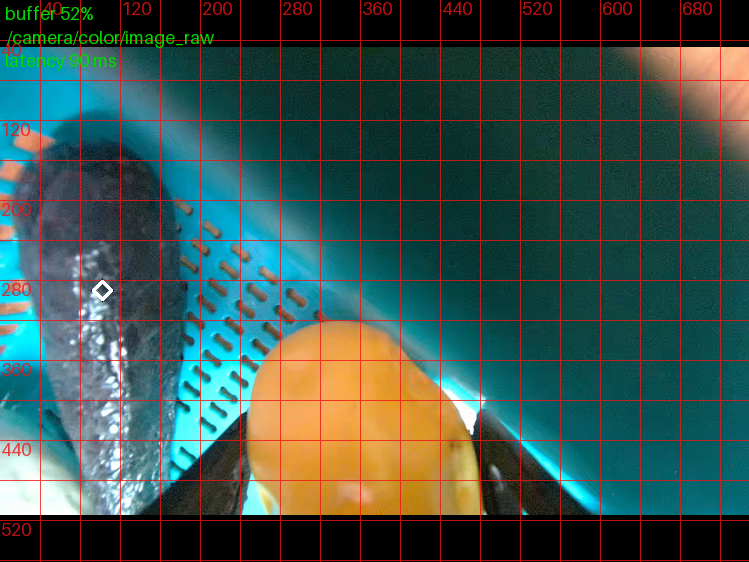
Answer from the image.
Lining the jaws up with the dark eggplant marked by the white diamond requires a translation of eight centimetres to the left and five centimetres up.
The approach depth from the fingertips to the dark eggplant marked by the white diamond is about one centimetre.
